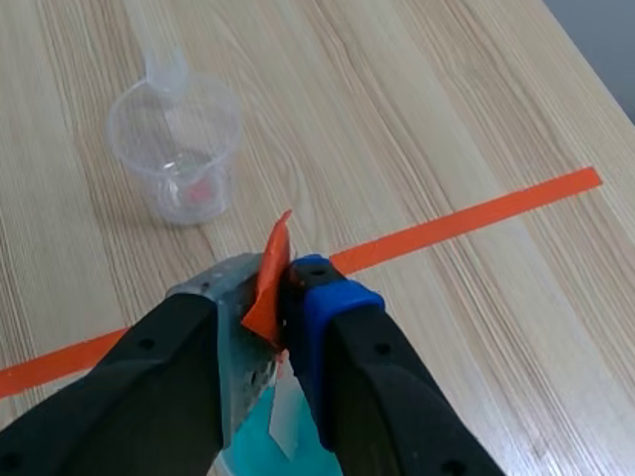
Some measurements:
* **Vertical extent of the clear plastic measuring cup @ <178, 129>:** 3.2 inches
